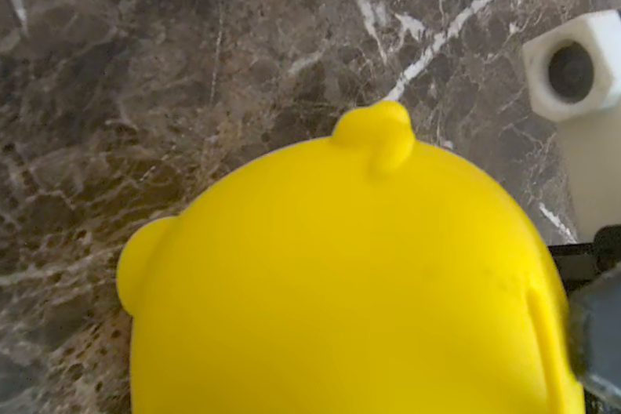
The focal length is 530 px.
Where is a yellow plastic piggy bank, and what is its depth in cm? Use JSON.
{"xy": [357, 389], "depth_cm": 8.1}
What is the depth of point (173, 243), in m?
0.098
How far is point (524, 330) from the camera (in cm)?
8.9
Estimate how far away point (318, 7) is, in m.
0.197
